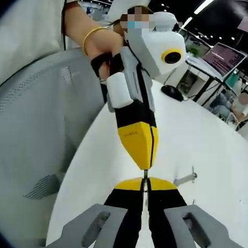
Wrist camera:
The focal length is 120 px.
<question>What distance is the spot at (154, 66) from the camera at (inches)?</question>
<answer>5.3</answer>
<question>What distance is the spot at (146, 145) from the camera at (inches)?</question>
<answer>3.8</answer>
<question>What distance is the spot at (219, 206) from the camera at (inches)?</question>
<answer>7.1</answer>
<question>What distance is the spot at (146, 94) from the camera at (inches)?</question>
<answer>5.6</answer>
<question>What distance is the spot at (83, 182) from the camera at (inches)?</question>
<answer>7.1</answer>
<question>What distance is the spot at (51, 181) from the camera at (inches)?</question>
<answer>8.0</answer>
